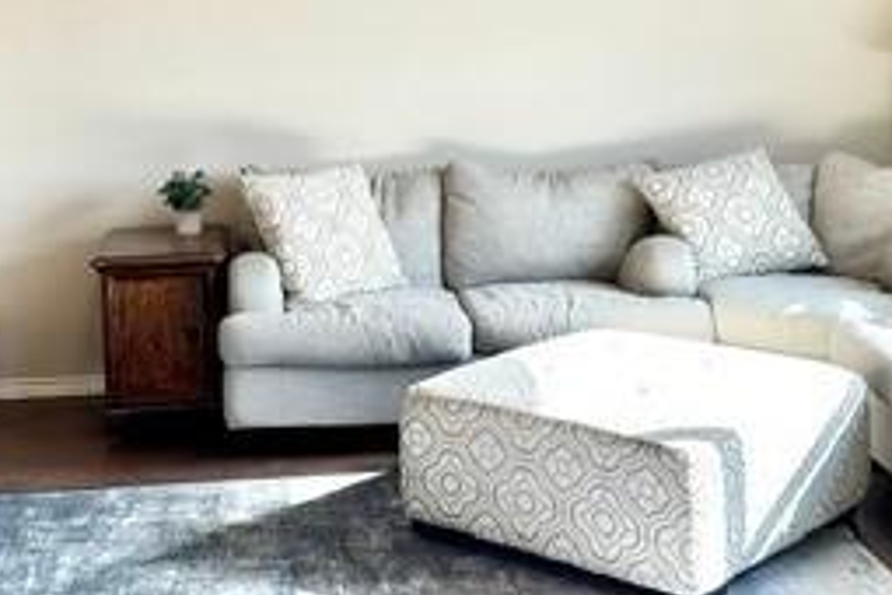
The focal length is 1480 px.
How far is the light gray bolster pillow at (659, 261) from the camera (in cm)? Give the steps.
Endpoints: (618, 274), (699, 274)
Actual span ≈ 27.5 cm
Span in pixels = 699 - 618 = 81 px
Distance = focal length × actual span / span in pixels = 1480 × 27.5 / 81 = 502.5 cm
